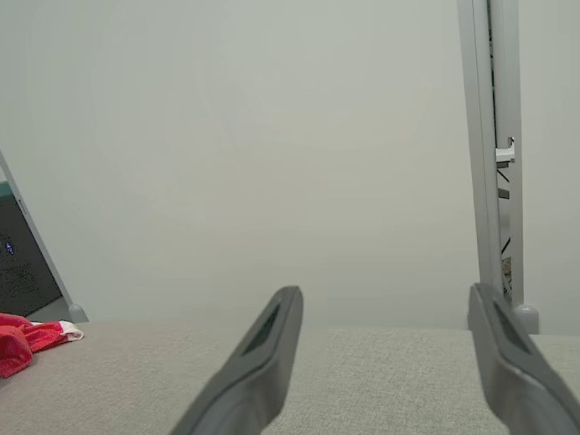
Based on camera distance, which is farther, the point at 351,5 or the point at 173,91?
the point at 173,91

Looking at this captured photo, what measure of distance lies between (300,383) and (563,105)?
457mm

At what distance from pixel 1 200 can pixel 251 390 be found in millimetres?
1966

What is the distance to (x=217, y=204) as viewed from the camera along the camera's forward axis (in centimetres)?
79.4

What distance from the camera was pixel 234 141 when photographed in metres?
0.730

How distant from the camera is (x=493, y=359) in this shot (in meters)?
0.077

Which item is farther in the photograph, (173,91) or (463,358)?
(173,91)

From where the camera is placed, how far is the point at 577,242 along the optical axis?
51.8cm

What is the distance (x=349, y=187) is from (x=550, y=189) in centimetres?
29.7

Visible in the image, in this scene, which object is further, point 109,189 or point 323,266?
point 109,189

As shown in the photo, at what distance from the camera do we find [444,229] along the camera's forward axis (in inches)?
23.67

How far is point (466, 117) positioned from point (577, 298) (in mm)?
318

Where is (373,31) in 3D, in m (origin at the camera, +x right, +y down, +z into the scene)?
(0.112, -0.253, 0.560)

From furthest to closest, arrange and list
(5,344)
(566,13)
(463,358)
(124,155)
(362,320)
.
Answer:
(124,155)
(362,320)
(5,344)
(566,13)
(463,358)

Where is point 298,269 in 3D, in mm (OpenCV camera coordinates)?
(17, 94, 758)

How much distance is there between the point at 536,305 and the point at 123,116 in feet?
2.559

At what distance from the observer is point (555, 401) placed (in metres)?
0.063

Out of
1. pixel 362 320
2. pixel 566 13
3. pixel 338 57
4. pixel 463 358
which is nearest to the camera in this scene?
pixel 463 358

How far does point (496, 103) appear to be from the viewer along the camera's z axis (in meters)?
0.520

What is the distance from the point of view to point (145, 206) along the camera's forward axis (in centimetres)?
88.2

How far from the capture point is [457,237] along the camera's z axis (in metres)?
0.596

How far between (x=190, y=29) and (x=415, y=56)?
36.1 cm

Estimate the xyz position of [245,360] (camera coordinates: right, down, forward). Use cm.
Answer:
(-0.9, 2.9, 8.7)
